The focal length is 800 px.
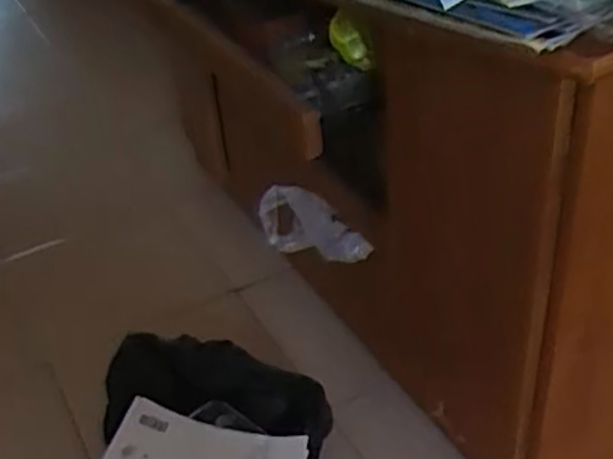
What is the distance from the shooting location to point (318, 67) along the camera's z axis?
81.0 cm

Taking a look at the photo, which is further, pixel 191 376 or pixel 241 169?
pixel 241 169

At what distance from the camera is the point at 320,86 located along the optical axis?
31.53 inches

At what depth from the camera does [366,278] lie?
1.078 meters

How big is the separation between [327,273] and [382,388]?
18.2 cm

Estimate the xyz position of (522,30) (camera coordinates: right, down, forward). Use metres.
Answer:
(0.150, -0.138, 0.550)

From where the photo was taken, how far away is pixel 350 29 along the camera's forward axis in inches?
31.69

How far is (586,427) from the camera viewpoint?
2.813 ft

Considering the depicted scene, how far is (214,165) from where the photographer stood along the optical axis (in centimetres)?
137.5

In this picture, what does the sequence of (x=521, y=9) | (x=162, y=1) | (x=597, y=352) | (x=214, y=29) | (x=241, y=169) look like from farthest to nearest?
(x=241, y=169), (x=162, y=1), (x=214, y=29), (x=597, y=352), (x=521, y=9)

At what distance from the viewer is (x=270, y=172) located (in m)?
1.170

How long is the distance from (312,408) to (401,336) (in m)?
0.200

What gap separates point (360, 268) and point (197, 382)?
0.274 m

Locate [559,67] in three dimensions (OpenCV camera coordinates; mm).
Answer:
(173, -110, 541)

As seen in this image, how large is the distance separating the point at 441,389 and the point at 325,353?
19.1cm

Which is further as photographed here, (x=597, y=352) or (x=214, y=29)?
(x=214, y=29)

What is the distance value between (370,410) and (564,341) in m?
0.404

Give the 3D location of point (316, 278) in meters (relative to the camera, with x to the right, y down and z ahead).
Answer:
(0.015, 0.074, 1.188)

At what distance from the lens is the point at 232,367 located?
988 millimetres

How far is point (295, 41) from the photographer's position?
87.2 cm

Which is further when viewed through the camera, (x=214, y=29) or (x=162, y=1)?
(x=162, y=1)

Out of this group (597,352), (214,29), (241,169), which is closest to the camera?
(597,352)

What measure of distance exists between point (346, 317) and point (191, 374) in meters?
0.275
